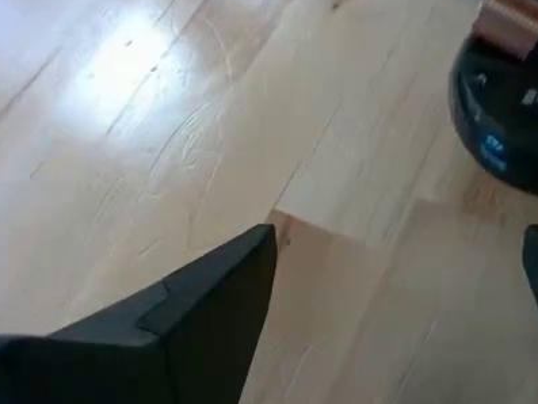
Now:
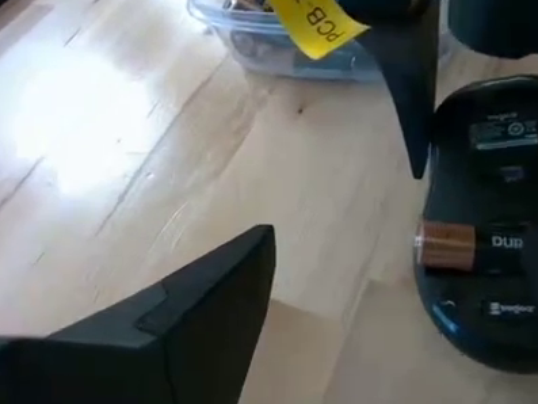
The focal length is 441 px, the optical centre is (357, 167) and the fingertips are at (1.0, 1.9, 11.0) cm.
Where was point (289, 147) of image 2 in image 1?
[321, 45]
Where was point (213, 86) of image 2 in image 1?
out of view
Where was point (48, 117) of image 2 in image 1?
[53, 21]
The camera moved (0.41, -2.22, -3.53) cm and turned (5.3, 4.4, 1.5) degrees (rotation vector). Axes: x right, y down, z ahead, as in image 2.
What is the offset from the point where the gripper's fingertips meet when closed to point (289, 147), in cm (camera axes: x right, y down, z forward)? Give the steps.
In image 1: (321, 45)
Lens distortion: small
Without the rotation = (321, 45) rotated by (-5.3, -4.4, -1.5) degrees = (285, 88)
Shift in y = 88 − 147 = -59 px
Pixels from centre = 88 − 167 = -79 px
Depth = (focal length × move down − pixels from centre × move ahead) ÷ shift = (441 × (-2.22) − (-79) × (-3.53)) ÷ (-59) = (-979.02 − 278.87) ÷ (-59) = -1257.89 ÷ (-59) = 21.3 cm
Right of the camera = (x − centre x) × depth ÷ focal length = (289 − 357) × 21.3 ÷ 441 = -3.3 cm
Down from the camera = (y − centre y) × depth ÷ focal length = (147 − 167) × 21.3 ÷ 441 = -1.0 cm
From the fingertips = (right, down, depth) − fingertips = (-3.3, -1.0, 21.3) − (1.0, 1.9, 11.0) = (-4.3, -2.9, 10.3) cm
Between the fingers? no
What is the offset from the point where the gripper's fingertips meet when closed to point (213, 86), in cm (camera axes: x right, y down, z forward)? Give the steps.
In image 1: out of view, so can't triangulate
Depth ≈ 24.9 cm
Right of the camera = (x − centre x) × depth ÷ focal length = (213 − 357) × 24.9 ÷ 441 = -8.1 cm
Down from the camera = (y − centre y) × depth ÷ focal length = (86 − 167) × 24.9 ÷ 441 = -4.6 cm
From the fingertips = (right, down, depth) − fingertips = (-8.1, -4.6, 24.9) − (1.0, 1.9, 11.0) = (-9.1, -6.5, 13.9) cm
Between the fingers? no
